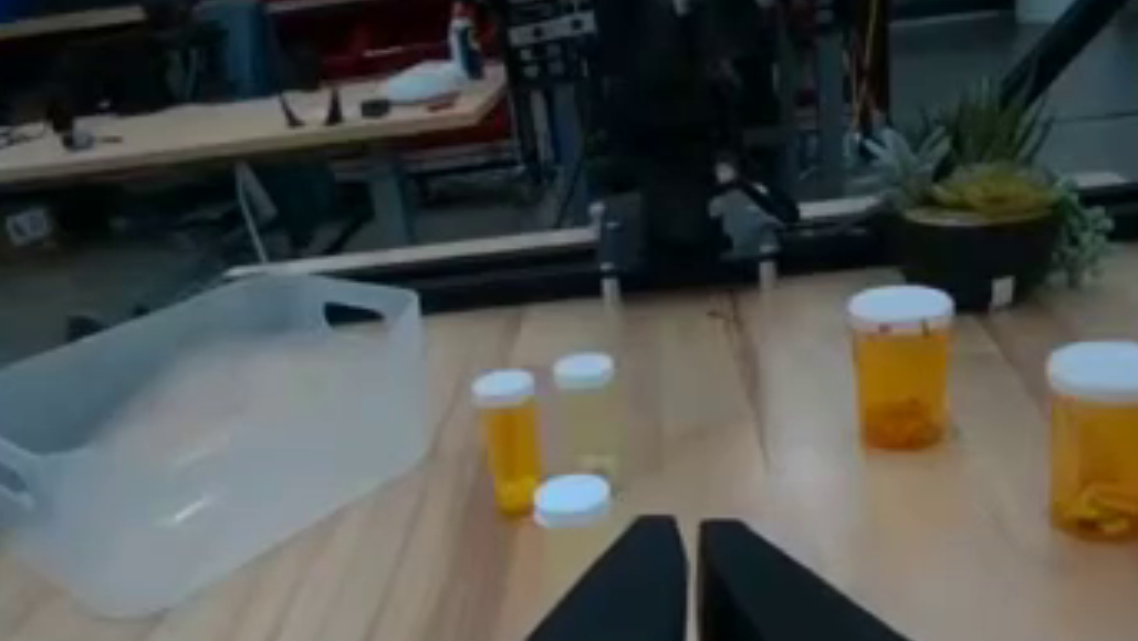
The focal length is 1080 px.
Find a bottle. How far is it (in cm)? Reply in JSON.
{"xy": [502, 393], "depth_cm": 47.0}
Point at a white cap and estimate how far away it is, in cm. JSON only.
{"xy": [1106, 370], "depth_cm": 39.9}
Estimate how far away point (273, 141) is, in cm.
223.2
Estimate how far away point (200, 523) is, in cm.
45.5
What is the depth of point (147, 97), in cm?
325.5
